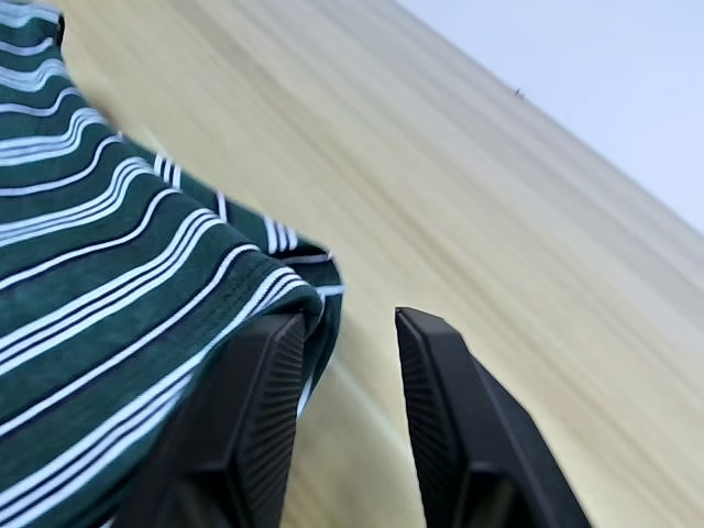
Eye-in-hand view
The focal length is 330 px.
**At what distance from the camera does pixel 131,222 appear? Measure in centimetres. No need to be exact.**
Pixel 131,222 sits about 12 centimetres away.

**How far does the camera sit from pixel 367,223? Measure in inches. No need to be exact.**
It's about 8 inches away.

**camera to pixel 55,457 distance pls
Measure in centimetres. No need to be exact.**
Estimated at 9 centimetres.

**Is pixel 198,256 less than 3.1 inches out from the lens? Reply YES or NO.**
NO

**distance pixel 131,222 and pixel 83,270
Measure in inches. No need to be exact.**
Roughly 1 inch.

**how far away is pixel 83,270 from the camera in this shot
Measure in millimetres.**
About 102 millimetres from the camera.

